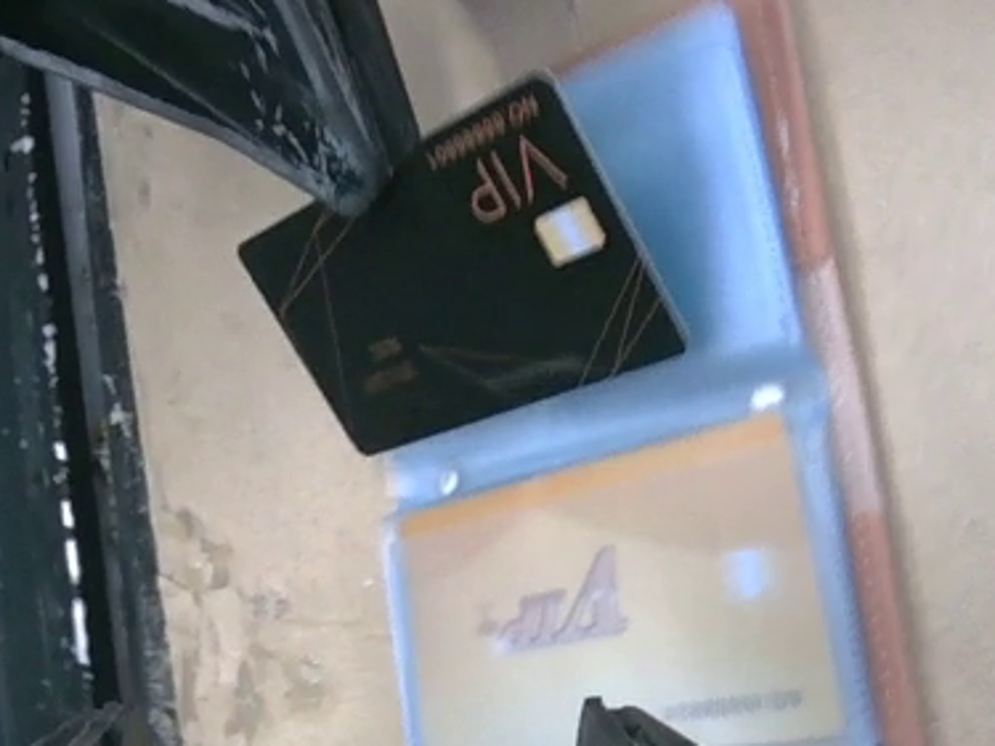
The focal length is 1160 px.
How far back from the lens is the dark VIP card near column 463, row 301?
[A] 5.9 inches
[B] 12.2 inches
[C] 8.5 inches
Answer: [C]
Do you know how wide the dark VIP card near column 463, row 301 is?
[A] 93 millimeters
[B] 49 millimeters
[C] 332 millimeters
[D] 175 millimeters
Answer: [B]
